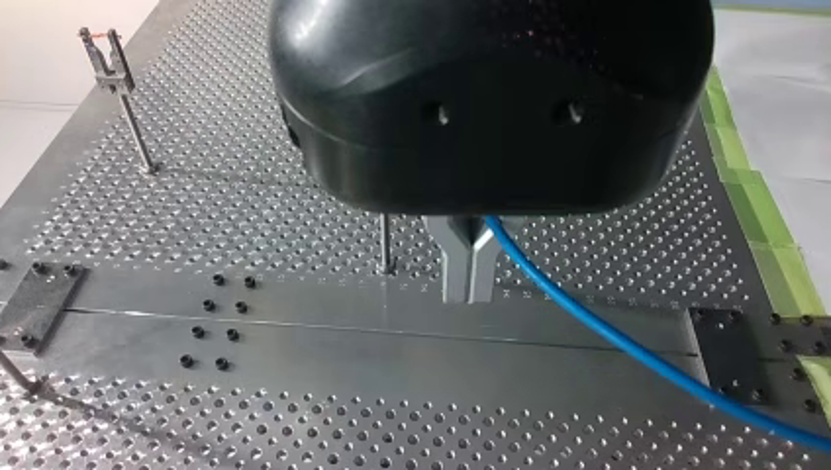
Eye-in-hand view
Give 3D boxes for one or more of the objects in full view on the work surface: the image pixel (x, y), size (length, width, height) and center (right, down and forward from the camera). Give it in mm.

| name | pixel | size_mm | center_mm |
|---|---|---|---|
| thin metal rod | [385, 222] | [16, 10, 59] | [-28, 11, 570] |

